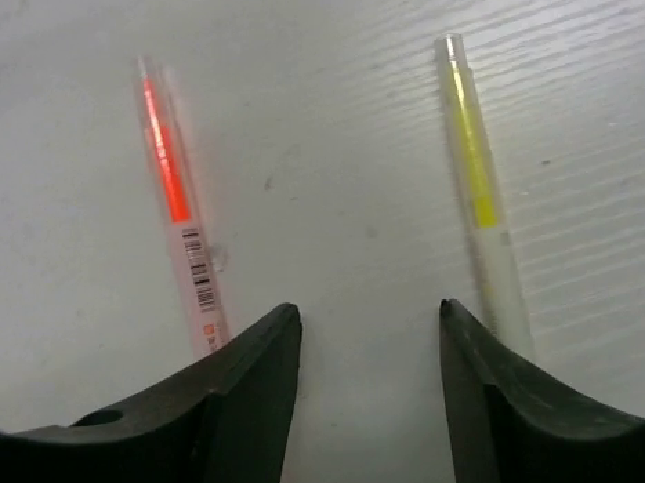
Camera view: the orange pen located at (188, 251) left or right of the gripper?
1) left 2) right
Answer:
1)
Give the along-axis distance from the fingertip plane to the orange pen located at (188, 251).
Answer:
21 millimeters
